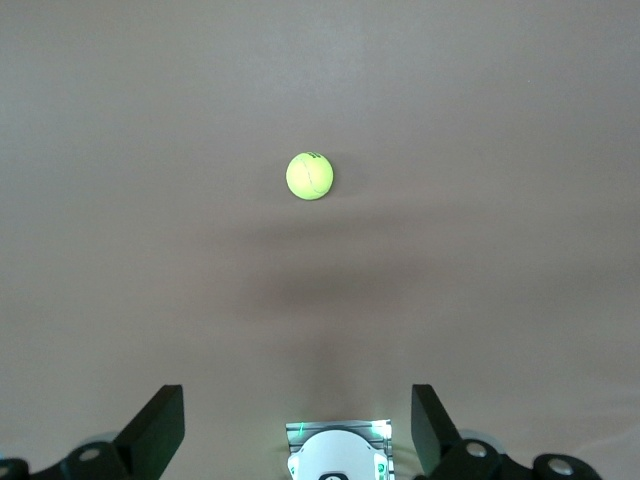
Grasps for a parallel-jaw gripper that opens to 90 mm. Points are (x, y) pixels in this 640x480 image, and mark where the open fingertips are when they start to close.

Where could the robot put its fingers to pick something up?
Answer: [[284, 160], [336, 189]]

